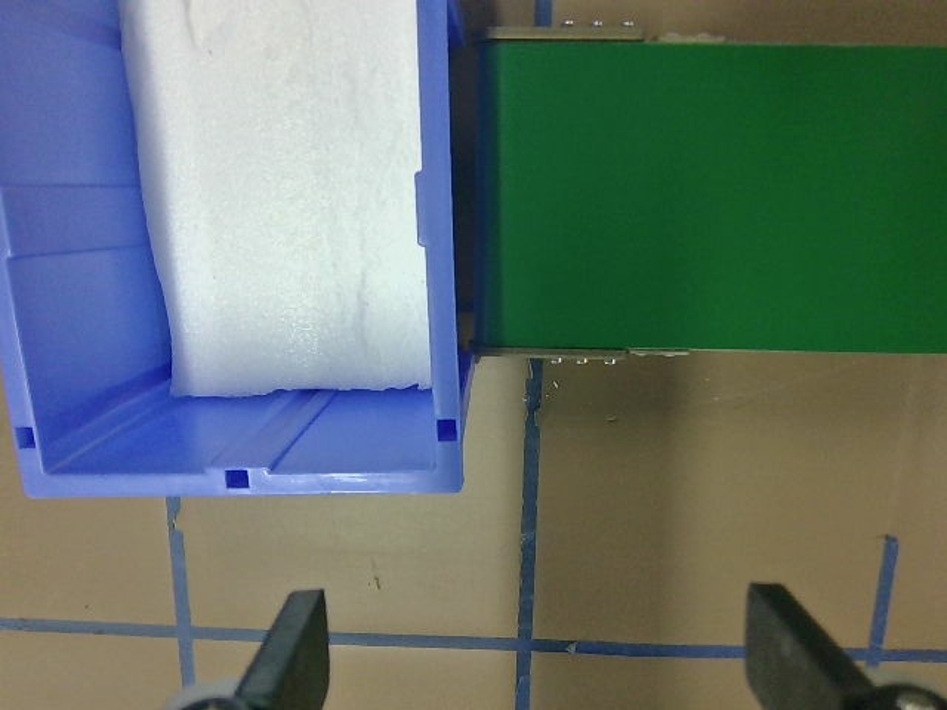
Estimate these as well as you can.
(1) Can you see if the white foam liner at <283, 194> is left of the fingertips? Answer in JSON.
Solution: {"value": true}
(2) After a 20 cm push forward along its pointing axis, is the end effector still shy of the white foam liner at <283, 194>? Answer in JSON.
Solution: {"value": true}
